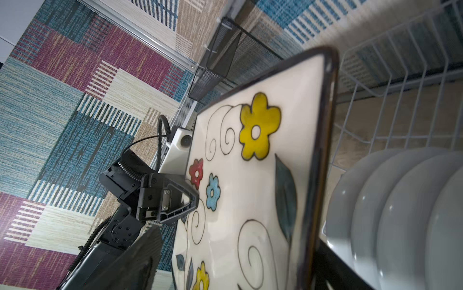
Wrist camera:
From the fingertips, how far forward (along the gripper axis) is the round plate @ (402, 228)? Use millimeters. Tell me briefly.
Estimated 36 mm.
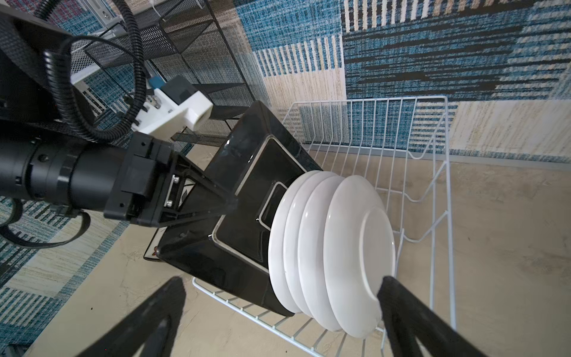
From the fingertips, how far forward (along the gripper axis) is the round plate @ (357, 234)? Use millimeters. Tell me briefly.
Estimated 128 mm.
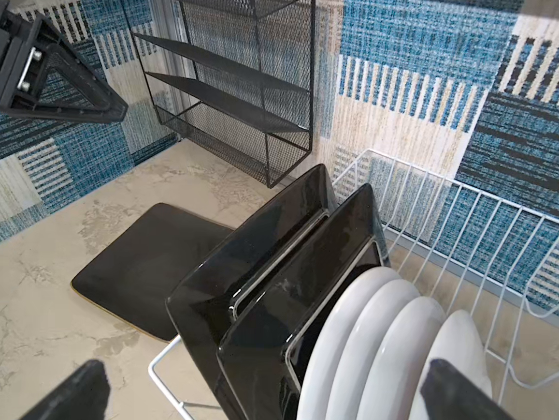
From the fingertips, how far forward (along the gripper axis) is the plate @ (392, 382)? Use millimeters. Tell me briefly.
Estimated 91 mm.
